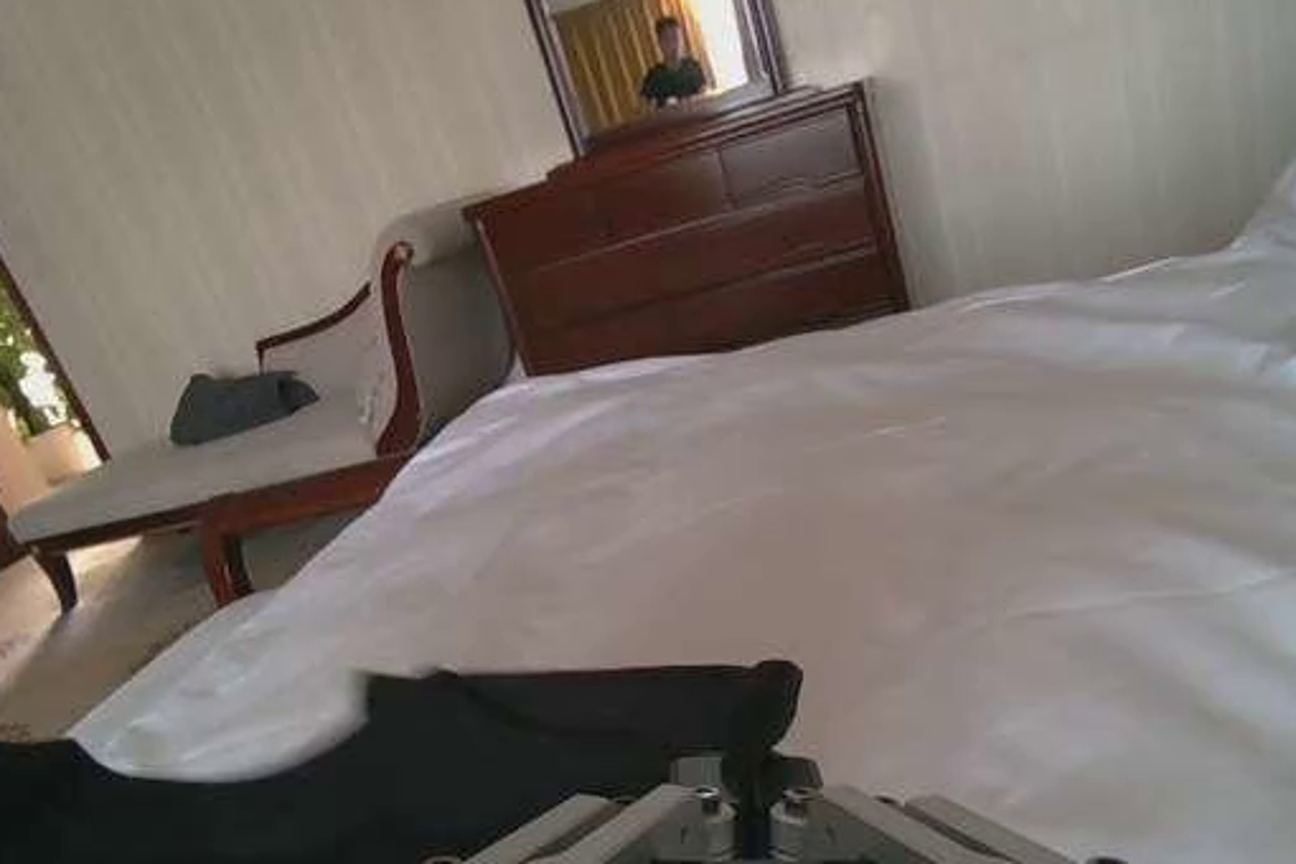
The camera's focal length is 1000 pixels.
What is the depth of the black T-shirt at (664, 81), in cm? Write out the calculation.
Physical size: about 18.2 cm
Edge pixels: (642, 86), (701, 73)
Apparent size = sqrt((701 - 642)^2 + (86 - 73)^2) = 60 px
Distance from the camera = focal length * physical size / apparent size = 1000 * 18.2 / 60 = 303.3 cm
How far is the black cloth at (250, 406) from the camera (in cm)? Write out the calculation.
Physical size: about 42.7 cm
Edge pixels: (175, 409), (305, 405)
Apparent size = sqrt((305 - 175)^2 + (409 - 405)^2) = 130 px
Distance from the camera = focal length * physical size / apparent size = 1000 * 42.7 / 130 = 328.5 cm
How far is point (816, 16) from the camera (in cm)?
283.2
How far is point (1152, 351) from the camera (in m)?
0.892
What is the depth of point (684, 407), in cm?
111.3
